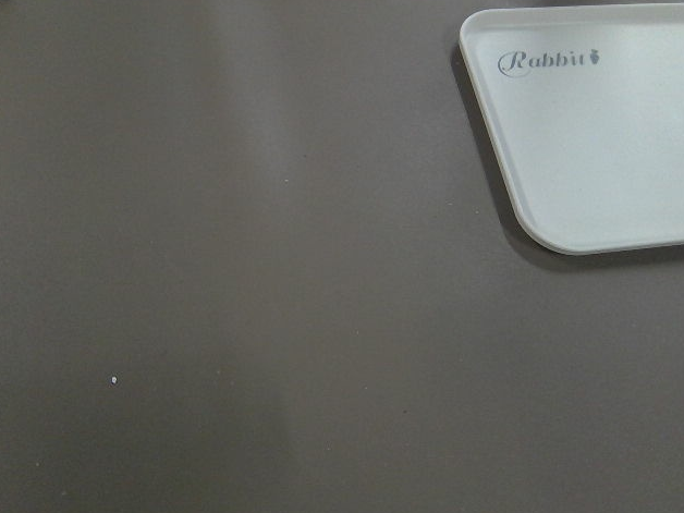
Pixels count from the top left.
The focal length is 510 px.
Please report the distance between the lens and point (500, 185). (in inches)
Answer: 13.6in
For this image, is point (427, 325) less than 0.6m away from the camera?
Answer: yes
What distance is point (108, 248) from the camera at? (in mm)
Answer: 306mm
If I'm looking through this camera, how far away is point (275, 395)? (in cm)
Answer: 27.2cm
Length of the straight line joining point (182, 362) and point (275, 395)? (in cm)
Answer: 5.5cm
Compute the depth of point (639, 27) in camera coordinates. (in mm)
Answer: 426mm
